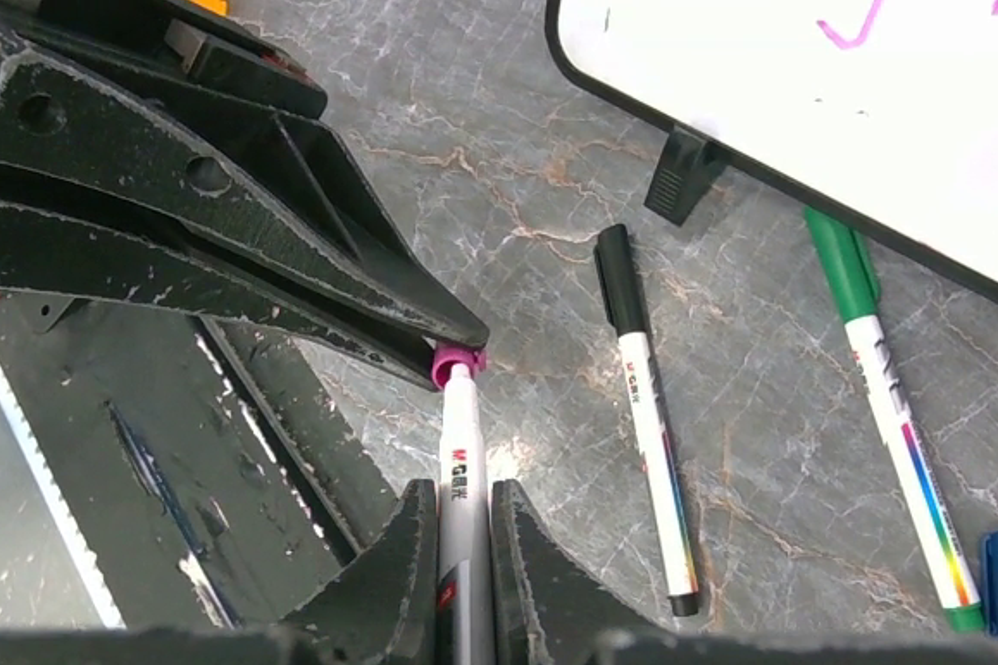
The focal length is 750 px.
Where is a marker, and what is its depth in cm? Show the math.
Pixel: (616, 252)
Edges: (608, 230), (692, 613)
Size in the image = √((692 - 608)² + (613 - 230)²) = 392 px
Actual size ≈ 13.9 cm
Depth = focal length · actual size / size in the image = 750 · 13.9 / 392 = 26.6 cm
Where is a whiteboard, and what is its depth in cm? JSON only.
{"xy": [990, 118], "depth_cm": 19.2}
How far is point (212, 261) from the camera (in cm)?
17.0
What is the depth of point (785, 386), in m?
0.254
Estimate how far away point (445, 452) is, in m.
0.159
